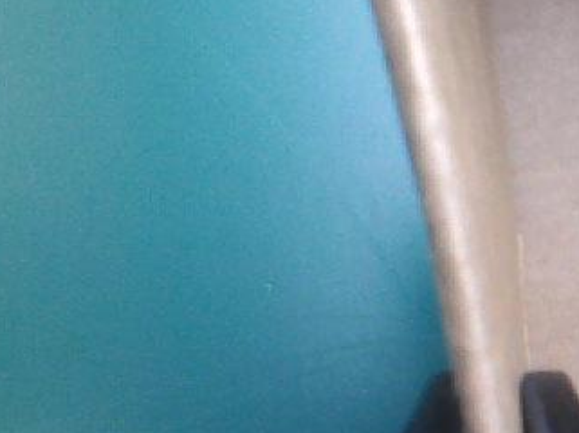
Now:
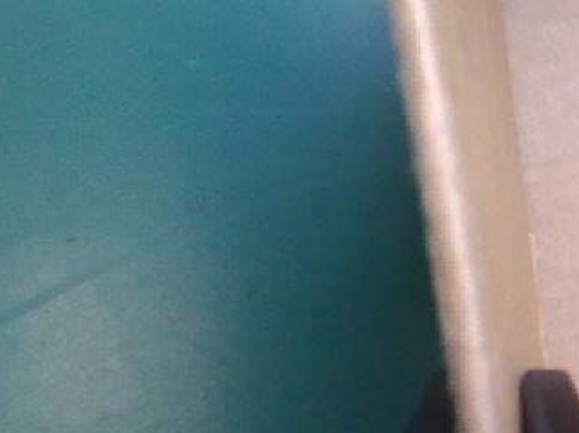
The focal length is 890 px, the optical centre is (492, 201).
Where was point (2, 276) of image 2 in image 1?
[95, 403]
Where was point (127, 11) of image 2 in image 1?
[199, 237]
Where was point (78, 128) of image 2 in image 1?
[159, 307]
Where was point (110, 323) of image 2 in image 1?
out of view
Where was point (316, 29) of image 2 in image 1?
[312, 249]
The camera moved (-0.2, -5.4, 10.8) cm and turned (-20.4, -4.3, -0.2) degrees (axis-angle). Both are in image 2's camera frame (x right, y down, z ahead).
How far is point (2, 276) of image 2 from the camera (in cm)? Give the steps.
In image 1: (95, 403)
Lens distortion: too large to triangulate
Depth ≈ 17.8 cm
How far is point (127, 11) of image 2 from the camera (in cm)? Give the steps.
In image 1: (199, 237)
Lens distortion: small
With the camera's turn undone = (199, 237) rotated by (20.4, 4.3, 0.2) degrees = (260, -88)
Disparity in x = 260 - 127 = 133 px
Pixels from centre = 260 - 492 = -232 px
Depth = (focal length * move right - pixels from centre * move ahead) / disparity = (890 * (-0.2) - (-232) * 10.8) / 133 = (-178 - (-2505.6)) / 133 = 2327.6 / 133 = 17.5 cm
